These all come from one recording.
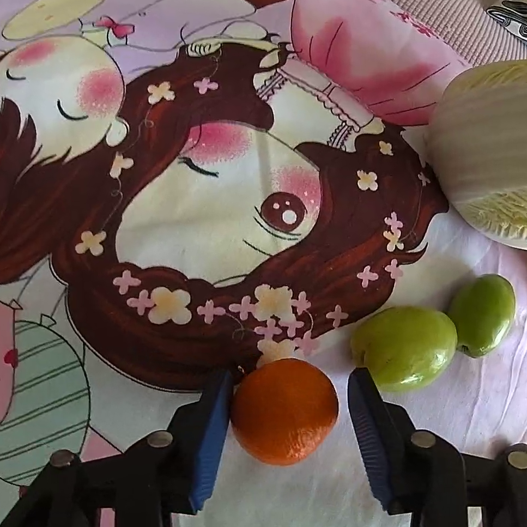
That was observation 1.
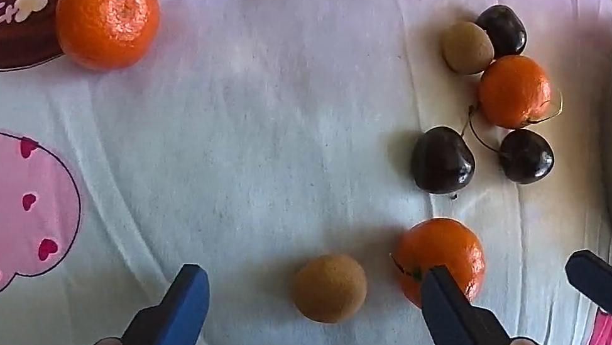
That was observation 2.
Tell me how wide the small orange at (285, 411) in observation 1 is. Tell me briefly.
In reality, the small orange at (285, 411) in observation 1 is 35 millimetres wide.
